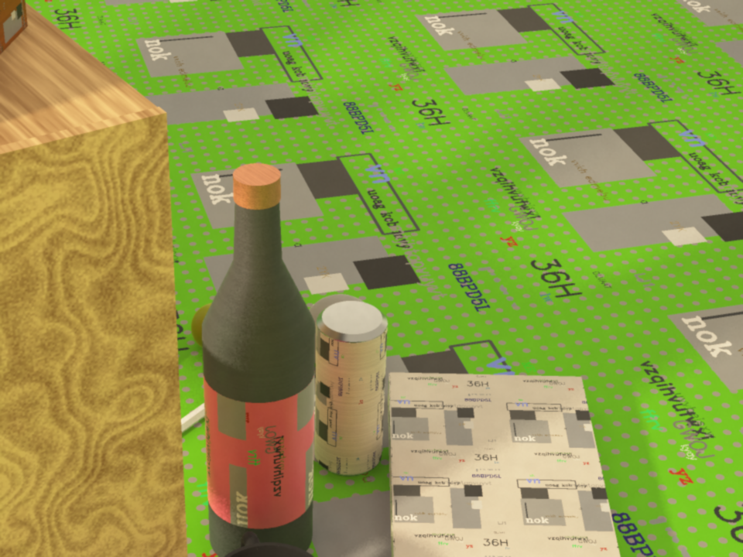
(1) Which is the more distant of the surface at (360, 464) and the surface at (126, 498)?
Solution: The surface at (360, 464) is further away.
(2) Which is the more distant of the bottle at (258, 382) and the surface at (456, 100)?
Solution: The surface at (456, 100) is further away.
(3) Which is the more distant of the can at (350, 387) and the surface at (405, 240)?
Solution: The surface at (405, 240) is further away.
(4) Which is the more distant of the surface at (304, 454) and the surface at (60, 100)?
Solution: The surface at (304, 454) is further away.
(5) I'd like the distance from the camera to the surface at (226, 213). (Unit: m)
Solution: About 1.482m.
